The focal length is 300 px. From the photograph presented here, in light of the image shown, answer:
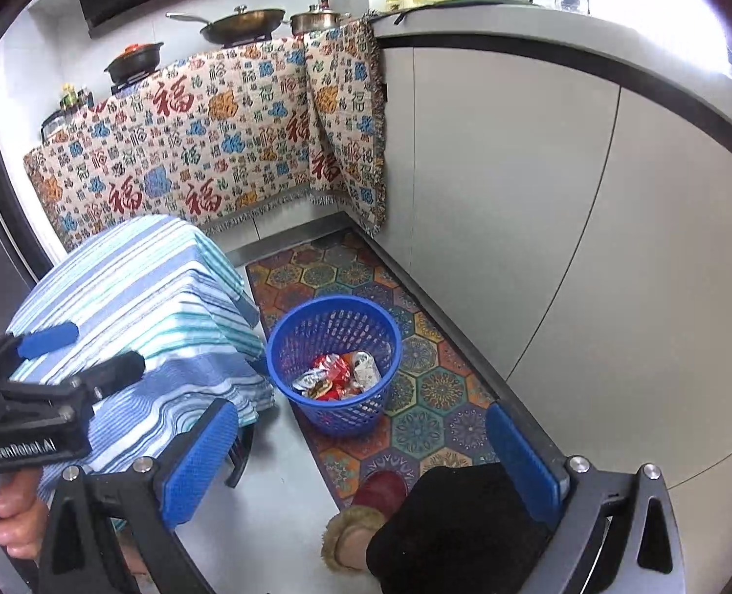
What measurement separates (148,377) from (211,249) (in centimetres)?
32.2

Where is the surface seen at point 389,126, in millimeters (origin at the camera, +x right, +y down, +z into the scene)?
(59, -412, 644)

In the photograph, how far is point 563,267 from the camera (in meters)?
0.400

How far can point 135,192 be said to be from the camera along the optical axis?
681 mm

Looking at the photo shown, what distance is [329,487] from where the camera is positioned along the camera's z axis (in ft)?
1.835

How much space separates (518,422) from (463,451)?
637mm

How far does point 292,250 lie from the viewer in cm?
116.3

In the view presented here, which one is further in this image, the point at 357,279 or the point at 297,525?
the point at 357,279

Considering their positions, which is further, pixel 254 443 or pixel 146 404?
pixel 254 443

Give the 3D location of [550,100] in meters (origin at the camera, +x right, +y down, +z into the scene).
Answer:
(0.255, -0.274, 0.290)

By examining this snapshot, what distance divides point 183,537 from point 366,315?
0.675 meters

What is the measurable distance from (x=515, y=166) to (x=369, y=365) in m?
0.491

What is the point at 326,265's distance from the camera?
1084mm

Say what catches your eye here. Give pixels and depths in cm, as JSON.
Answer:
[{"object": "hexagon rug", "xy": [429, 388], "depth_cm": 72.9}]

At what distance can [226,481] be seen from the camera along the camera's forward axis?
52.6 cm

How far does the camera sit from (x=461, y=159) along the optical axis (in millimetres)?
500

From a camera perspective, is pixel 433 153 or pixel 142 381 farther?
pixel 433 153

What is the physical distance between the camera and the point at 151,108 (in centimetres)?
55.4
